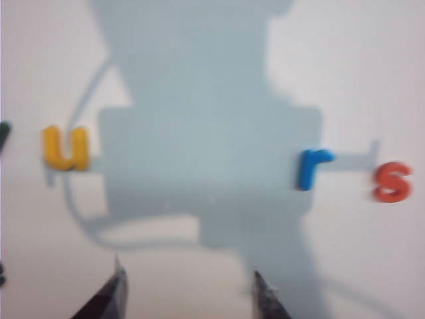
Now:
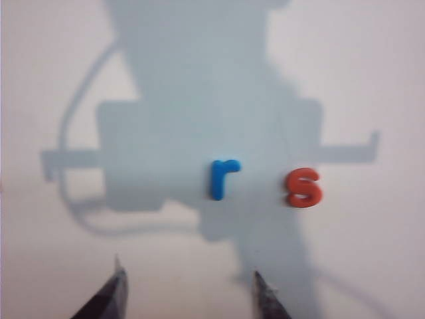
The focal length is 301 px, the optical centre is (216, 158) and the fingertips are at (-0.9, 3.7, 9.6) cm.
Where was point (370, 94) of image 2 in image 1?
out of view
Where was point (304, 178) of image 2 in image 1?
[394, 172]
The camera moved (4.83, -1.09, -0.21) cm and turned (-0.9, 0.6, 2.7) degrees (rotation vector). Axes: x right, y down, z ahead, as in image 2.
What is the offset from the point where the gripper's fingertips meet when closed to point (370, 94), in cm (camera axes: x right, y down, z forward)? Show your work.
Same point in image 1: out of view, so can't triangulate
Depth by eye ≈ 16.6 cm
Right of the camera = (x − centre x) × depth ÷ focal length = (370 − 216) × 16.6 ÷ 301 = 8.5 cm
Down from the camera = (y − centre y) × depth ÷ focal length = (94 − 158) × 16.6 ÷ 301 = -3.5 cm
Offset = (right, down, depth) − fingertips = (8.5, -3.5, 16.6) − (-0.9, 3.7, 9.6) = (9.4, -7.2, 7.0) cm
Between the fingers? no
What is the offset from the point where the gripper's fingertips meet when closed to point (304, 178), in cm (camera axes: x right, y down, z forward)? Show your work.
Same point in image 1: (394, 172)
Lens distortion: small
Without the rotation = (394, 172) rotated by (0.9, -0.6, -2.7) degrees = (390, 159)
Shift in x = 390 − 304 = 86 px
Pixels from centre = 390 − 216 = 174 px
Depth = (focal length × move right − pixels from centre × move ahead) ÷ shift = (301 × 4.83 − 174 × (-0.21)) ÷ 86 = (1453.83 − (-36.54)) ÷ 86 = 1490.37 ÷ 86 = 17.3 cm
Right of the camera = (x − centre x) × depth ÷ focal length = (304 − 216) × 17.3 ÷ 301 = 5.1 cm
Down from the camera = (y − centre y) × depth ÷ focal length = (178 − 158) × 17.3 ÷ 301 = 1.1 cm
Offset = (right, down, depth) − fingertips = (5.1, 1.1, 17.3) − (-0.9, 3.7, 9.6) = (6.0, -2.6, 7.7) cm
Between the fingers? no
